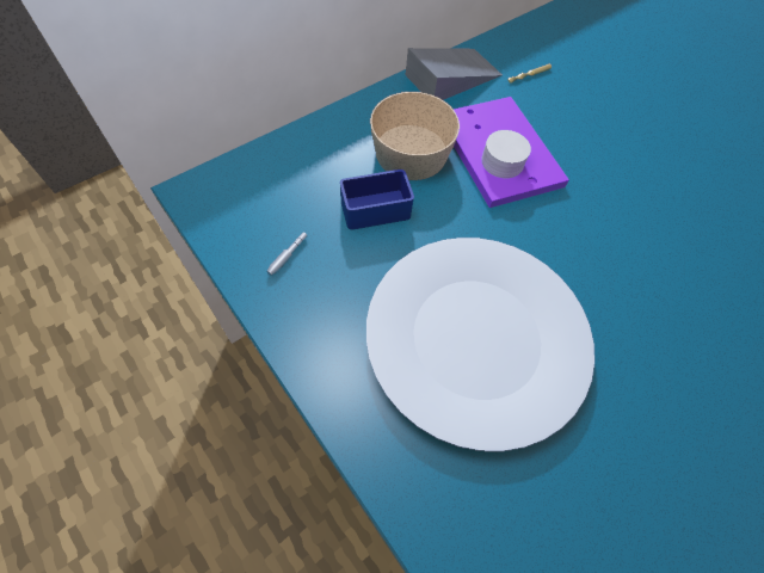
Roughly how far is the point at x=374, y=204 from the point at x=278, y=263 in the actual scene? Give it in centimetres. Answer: 11.8
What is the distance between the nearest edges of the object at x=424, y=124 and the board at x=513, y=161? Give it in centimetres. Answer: 0.9
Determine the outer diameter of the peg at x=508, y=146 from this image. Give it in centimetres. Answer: 5.1
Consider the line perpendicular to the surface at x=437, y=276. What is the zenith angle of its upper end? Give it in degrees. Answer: 19
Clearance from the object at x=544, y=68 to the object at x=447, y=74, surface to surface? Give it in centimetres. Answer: 1.4
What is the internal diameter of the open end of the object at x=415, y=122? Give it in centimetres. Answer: 10.0
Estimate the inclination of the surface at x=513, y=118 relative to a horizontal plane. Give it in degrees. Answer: 0
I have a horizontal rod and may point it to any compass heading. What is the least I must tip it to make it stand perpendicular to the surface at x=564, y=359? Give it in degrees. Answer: 78
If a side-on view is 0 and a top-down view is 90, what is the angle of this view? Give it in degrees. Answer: 61
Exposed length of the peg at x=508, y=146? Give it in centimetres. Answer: 2.6
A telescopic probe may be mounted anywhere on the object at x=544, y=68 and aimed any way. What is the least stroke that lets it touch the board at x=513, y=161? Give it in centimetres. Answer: 4.0
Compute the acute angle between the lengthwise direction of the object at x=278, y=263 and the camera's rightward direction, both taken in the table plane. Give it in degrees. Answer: 57
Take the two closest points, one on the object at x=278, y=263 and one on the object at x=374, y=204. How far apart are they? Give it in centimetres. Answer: 4.6
